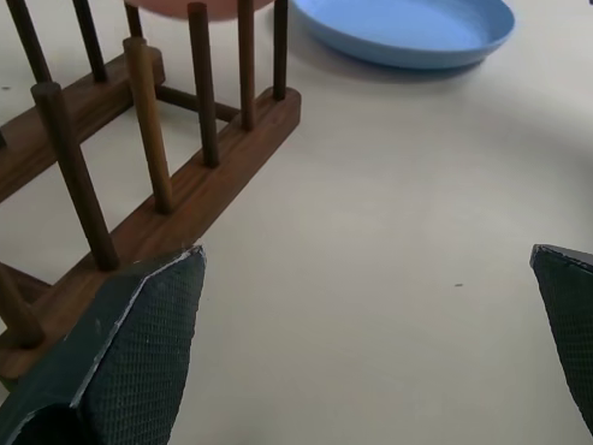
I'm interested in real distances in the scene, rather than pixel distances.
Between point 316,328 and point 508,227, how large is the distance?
0.388 ft

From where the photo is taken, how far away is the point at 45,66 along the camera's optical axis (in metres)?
0.25

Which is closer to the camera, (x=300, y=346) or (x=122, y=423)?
(x=122, y=423)

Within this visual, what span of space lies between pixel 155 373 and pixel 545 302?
3.04 inches

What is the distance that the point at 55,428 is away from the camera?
57 mm

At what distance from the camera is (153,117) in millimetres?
174

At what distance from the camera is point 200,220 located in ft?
0.70

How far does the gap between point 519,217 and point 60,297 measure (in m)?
0.22

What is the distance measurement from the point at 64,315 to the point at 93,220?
34 mm

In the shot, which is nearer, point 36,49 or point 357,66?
point 36,49

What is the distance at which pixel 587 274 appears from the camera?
77 millimetres

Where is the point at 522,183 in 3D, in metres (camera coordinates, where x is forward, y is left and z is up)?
(0.266, -0.131, 0.023)

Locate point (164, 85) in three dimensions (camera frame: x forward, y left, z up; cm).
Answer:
(32.4, 8.9, 9.2)

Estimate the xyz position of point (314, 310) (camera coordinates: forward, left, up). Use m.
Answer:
(0.195, -0.008, -0.036)

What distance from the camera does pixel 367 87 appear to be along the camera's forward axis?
331 millimetres

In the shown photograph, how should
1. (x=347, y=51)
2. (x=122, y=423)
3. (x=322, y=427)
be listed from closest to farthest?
(x=122, y=423) < (x=322, y=427) < (x=347, y=51)

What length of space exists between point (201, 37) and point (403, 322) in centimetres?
14.2

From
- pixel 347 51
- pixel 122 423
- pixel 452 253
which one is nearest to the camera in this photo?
pixel 122 423

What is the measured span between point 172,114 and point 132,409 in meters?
0.25

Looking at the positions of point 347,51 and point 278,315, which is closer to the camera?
point 278,315

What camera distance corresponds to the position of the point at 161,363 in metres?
0.08

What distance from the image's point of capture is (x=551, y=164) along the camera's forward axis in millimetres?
283

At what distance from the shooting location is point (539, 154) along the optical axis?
289mm
